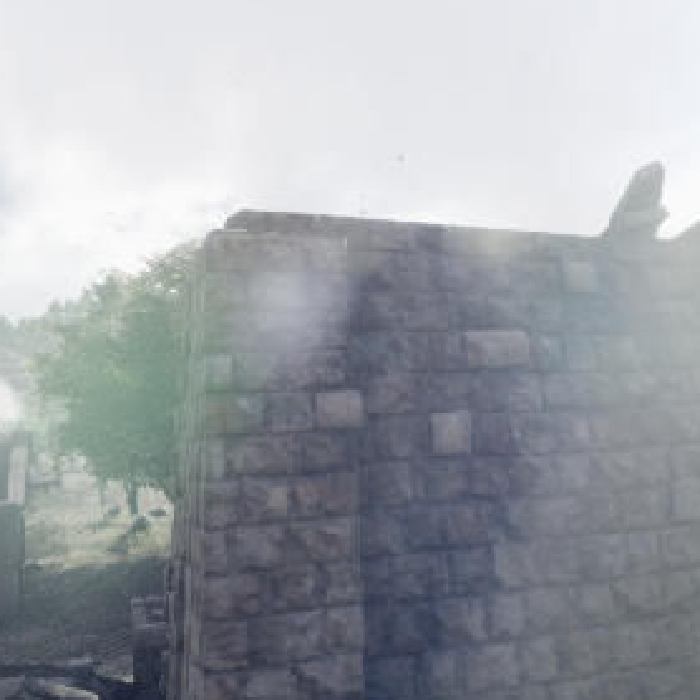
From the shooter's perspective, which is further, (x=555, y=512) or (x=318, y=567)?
(x=555, y=512)

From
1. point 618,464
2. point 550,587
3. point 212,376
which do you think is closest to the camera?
point 212,376

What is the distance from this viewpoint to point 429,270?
327 inches

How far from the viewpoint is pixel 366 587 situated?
24.6 feet

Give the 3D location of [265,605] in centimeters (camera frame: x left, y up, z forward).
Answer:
(64, -202, 691)

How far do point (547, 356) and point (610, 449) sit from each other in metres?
1.18

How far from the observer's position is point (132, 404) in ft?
67.7

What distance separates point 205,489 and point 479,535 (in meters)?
2.68

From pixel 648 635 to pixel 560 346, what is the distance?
2981 millimetres

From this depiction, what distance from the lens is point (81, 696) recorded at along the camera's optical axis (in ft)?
47.5

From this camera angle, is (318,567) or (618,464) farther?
(618,464)

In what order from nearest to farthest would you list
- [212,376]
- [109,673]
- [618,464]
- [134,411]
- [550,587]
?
[212,376] → [550,587] → [618,464] → [109,673] → [134,411]

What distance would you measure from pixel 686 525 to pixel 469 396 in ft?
9.17

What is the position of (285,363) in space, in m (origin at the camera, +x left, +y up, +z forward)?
(0.53, -0.09, 7.27)

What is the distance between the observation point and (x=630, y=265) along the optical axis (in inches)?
362

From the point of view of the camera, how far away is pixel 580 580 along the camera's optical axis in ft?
26.7

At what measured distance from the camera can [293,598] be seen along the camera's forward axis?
22.9 ft

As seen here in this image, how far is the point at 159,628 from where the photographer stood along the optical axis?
15737mm

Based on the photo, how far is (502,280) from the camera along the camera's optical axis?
28.2 ft

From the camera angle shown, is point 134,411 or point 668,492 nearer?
point 668,492

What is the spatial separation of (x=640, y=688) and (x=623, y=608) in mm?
730

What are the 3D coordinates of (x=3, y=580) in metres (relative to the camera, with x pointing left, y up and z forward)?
(10.15, -6.67, 25.91)

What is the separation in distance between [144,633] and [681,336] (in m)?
11.2
